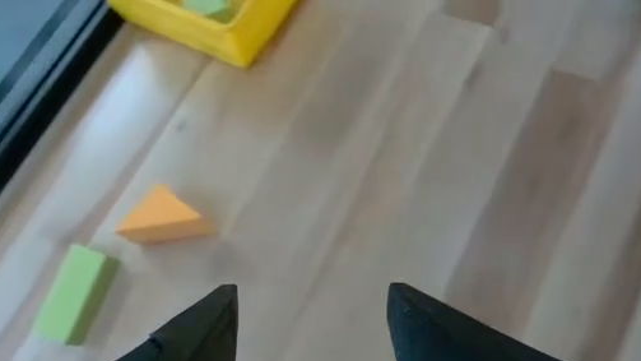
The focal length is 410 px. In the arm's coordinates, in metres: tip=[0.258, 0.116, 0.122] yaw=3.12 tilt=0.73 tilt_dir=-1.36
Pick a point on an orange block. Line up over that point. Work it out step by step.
Orange block: at (163, 221)
Going straight down, the gripper lands at: (348, 348)
Gap right in the image ≈ -0.107 m
Gap up in the image ≈ 0.075 m
Image right, in the arm's axes = (cos(yaw), sin(yaw)) = (cos(3.12), sin(3.12)) = (-1.000, 0.022)
Image up, in the arm's axes = (-sin(yaw), cos(yaw)) = (-0.022, -1.000)
Move = gap right × image right + gap up × image up = -0.107 × (-1.000, 0.022) + 0.075 × (-0.022, -1.000) = (0.105, -0.077) m
New position = tip + move = (0.258, 0.116) + (0.105, -0.077) = (0.363, 0.039) m
Distance to move = √(0.105² + (-0.077)²) = 0.130 m
Lined up before the move (within 0.02 m)? 0.130 ≥ 0.02, so no
